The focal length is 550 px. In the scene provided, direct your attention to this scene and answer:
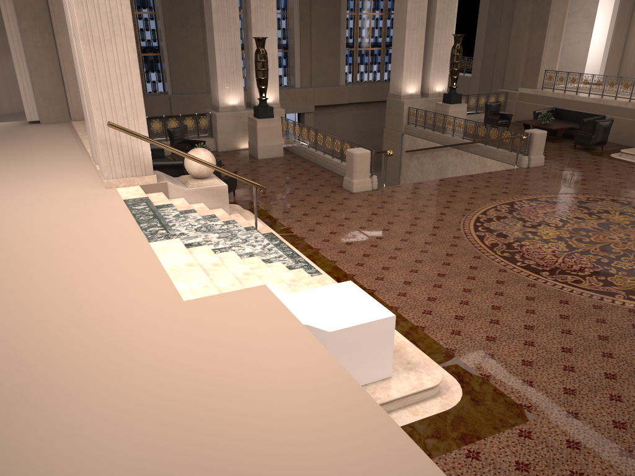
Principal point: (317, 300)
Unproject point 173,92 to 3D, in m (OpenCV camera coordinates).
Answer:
(-5.29, -7.69, 20.11)

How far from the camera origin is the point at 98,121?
7.56 metres

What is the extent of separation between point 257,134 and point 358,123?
38.7ft

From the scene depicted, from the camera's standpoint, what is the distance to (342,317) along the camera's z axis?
4837 millimetres

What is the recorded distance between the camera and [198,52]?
19920 millimetres

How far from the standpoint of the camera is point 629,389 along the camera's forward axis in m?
5.25

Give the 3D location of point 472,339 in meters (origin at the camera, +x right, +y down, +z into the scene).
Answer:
(1.71, 0.44, 6.06)

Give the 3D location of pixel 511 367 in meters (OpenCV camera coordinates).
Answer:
(1.98, 0.69, 5.57)

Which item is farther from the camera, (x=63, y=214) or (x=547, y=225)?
(x=547, y=225)

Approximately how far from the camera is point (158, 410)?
11.3 feet

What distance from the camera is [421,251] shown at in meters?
8.35

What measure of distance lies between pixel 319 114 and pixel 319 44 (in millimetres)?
2730

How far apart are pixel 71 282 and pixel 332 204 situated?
20.4 ft

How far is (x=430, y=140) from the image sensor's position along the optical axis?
1597 cm

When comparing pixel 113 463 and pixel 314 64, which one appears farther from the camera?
pixel 314 64

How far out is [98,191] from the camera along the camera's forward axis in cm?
782

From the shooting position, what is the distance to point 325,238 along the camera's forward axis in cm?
887

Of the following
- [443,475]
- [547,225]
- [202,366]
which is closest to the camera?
[443,475]

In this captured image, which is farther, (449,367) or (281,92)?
(281,92)

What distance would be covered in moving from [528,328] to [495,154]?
8.76 metres

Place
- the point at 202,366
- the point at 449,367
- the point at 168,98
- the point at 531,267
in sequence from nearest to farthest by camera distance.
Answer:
the point at 202,366, the point at 449,367, the point at 531,267, the point at 168,98

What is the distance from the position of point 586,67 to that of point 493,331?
18729 millimetres

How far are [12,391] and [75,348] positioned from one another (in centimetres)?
58
